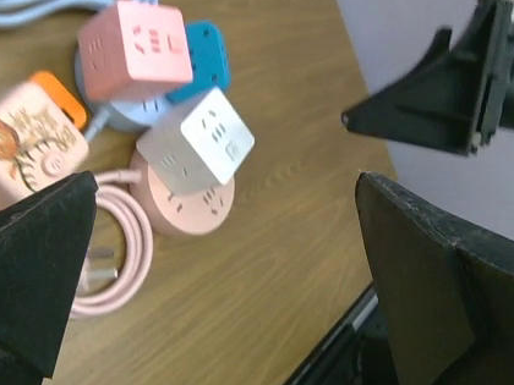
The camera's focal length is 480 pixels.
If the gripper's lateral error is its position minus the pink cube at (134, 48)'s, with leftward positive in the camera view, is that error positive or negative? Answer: Negative.
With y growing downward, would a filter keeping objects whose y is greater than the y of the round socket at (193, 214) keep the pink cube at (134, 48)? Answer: No.
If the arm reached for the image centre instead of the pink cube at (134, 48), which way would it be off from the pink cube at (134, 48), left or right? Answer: Right.
